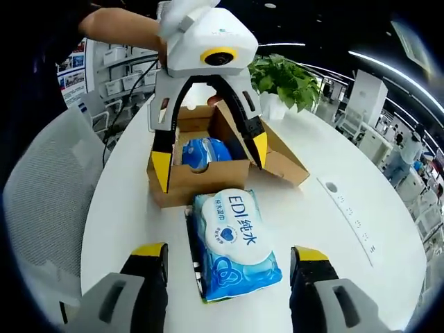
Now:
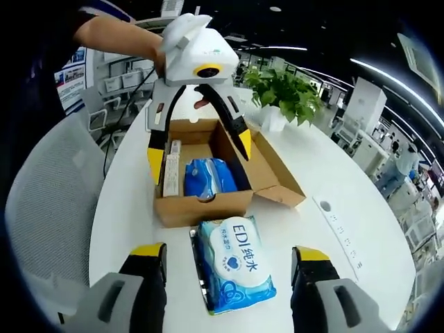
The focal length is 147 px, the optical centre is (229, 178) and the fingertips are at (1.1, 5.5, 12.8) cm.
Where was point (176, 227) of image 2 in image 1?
[171, 207]
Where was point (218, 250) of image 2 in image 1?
[210, 220]
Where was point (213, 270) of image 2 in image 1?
[205, 245]
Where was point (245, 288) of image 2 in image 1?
[243, 266]
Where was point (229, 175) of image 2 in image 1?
[226, 152]
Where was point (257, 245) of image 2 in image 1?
[256, 217]
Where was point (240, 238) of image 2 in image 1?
[236, 209]
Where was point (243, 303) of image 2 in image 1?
[240, 286]
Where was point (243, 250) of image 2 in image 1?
[239, 221]
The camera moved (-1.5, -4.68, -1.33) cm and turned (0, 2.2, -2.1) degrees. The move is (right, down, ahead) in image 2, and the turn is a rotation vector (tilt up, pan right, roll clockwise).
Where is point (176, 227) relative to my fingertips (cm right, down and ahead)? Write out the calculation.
Match in image 1: (171, 207)
Lens distortion: too large to triangulate
Depth by eye ≈ 25.5 cm
Right of the camera ≈ -10.0 cm
Down from the camera ≈ 9.4 cm
Offset = (right, down, depth) - fingertips = (-10.0, 9.4, 25.5) - (1.1, 5.5, 12.8) = (-11.1, 3.9, 12.7) cm
Between the fingers? no
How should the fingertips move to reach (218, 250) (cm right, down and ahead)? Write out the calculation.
Match in image 1: (210, 220)
Lens distortion: too large to triangulate
Depth by eye ≈ 17.5 cm
Right of the camera ≈ -1.5 cm
Down from the camera ≈ 9.5 cm
Offset = (right, down, depth) - fingertips = (-1.5, 9.5, 17.5) - (1.1, 5.5, 12.8) = (-2.6, 4.0, 4.7) cm
Between the fingers? no
